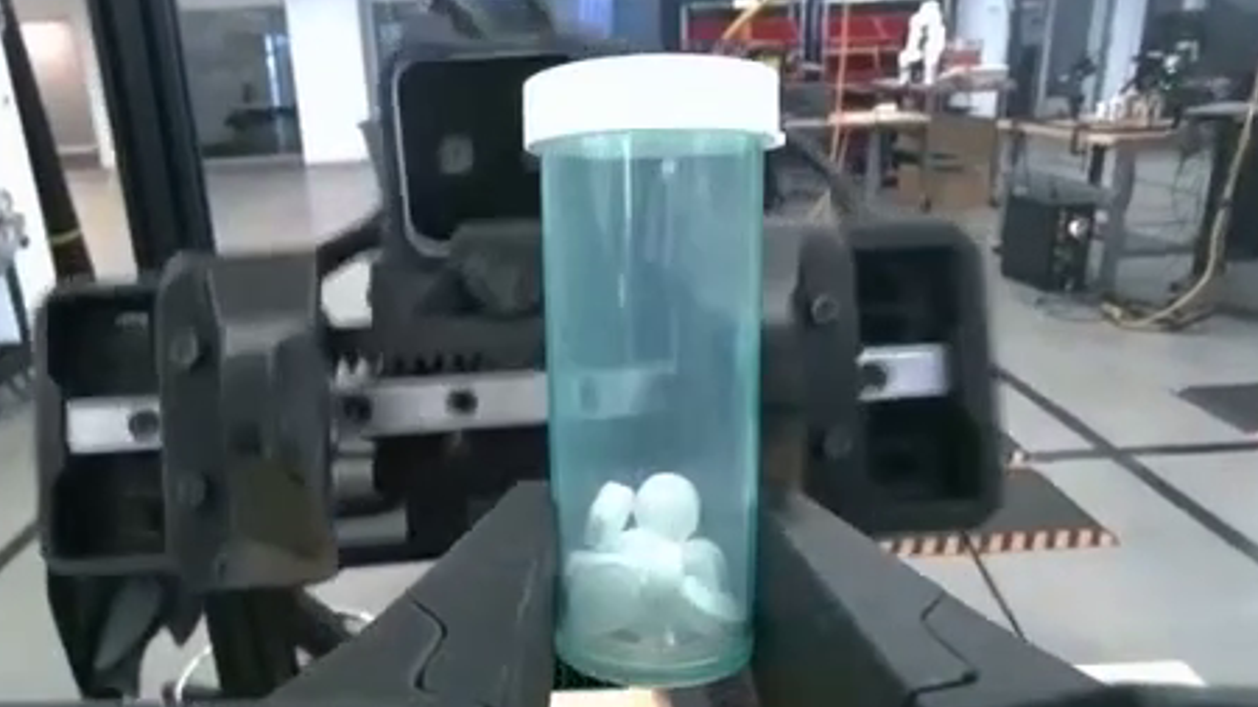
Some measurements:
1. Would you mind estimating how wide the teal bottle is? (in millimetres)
23 mm.
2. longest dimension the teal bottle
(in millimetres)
66 mm.
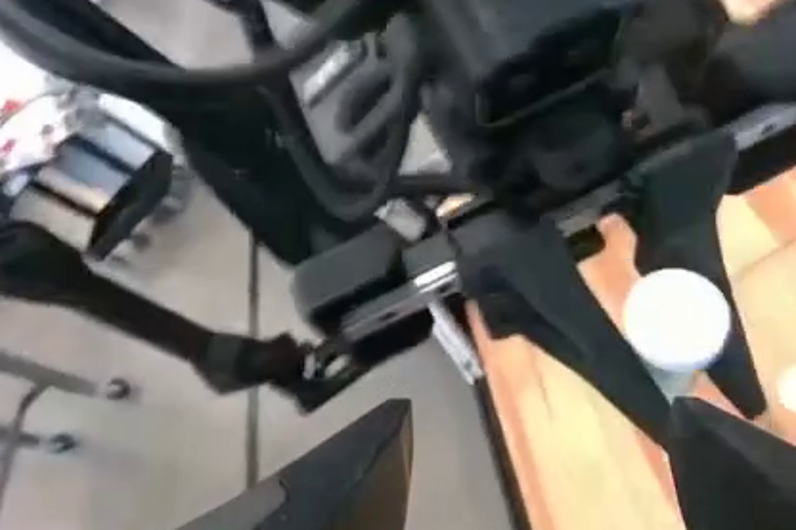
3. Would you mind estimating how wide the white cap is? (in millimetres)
26 mm.
